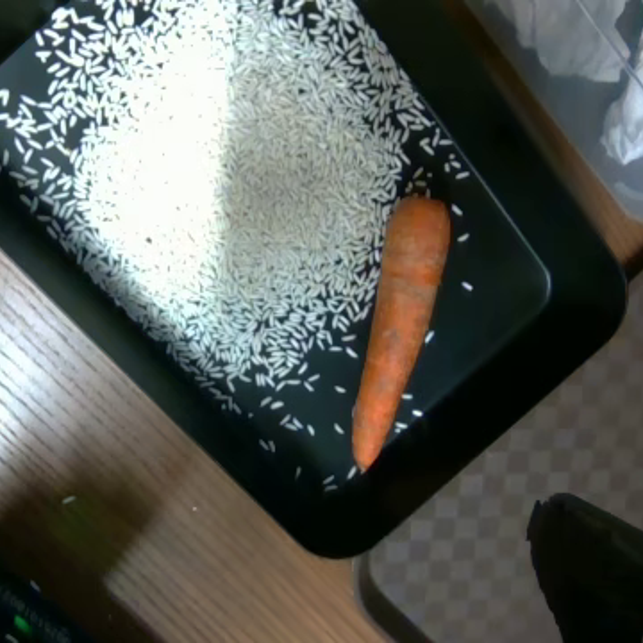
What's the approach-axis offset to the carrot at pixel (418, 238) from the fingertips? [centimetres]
The carrot at pixel (418, 238): 16.9 centimetres.

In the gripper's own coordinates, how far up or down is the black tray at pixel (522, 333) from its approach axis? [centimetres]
Move 6.1 centimetres down.

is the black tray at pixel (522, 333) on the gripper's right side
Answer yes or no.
Yes.

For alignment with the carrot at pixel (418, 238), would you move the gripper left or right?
Right, no doubt.

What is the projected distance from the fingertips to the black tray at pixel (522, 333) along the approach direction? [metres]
The black tray at pixel (522, 333): 0.189 metres.

